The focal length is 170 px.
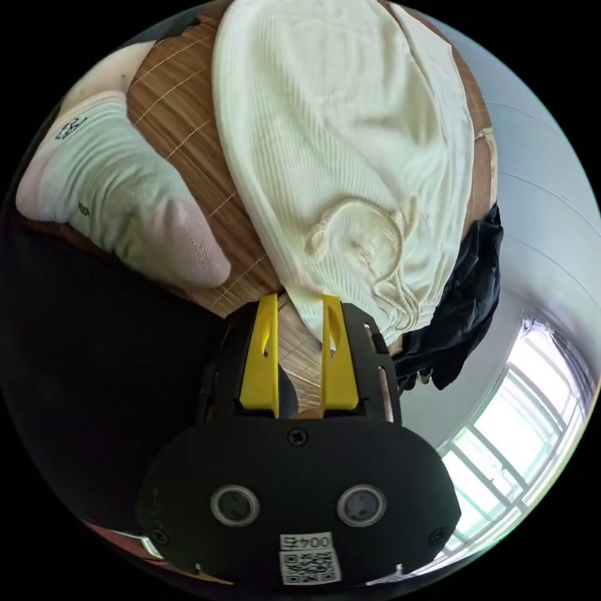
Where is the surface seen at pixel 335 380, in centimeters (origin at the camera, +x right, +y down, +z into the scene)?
(1.4, 3.1, 6.7)

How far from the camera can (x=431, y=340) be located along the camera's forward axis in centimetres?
38.4

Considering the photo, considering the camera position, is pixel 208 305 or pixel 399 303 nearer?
pixel 208 305

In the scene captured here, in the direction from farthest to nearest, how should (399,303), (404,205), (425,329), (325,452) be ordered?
(425,329), (399,303), (404,205), (325,452)

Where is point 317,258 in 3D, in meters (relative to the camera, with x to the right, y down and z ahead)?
(0.011, -0.033, 0.122)

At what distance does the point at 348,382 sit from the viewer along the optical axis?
6.6cm

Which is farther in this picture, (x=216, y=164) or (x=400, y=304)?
(x=400, y=304)

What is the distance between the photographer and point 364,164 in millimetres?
119

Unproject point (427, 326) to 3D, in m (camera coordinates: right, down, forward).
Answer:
(0.324, 0.055, 0.379)

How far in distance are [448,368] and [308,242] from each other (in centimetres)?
57.3

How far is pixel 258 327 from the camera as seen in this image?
9.0 cm

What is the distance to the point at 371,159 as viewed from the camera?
0.403ft

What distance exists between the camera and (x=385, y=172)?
5.26 inches

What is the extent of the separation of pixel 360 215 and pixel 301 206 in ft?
0.20

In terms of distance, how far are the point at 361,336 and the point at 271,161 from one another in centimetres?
12.7

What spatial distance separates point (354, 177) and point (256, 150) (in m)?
0.08

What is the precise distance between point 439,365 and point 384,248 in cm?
49.6

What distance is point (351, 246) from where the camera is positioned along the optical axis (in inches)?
6.13

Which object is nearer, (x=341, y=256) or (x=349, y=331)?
(x=349, y=331)

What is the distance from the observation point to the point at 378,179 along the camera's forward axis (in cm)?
12.6

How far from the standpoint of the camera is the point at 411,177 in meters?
0.14

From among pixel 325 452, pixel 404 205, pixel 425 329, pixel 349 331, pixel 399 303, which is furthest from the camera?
pixel 425 329

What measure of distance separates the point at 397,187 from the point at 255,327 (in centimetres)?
19.2
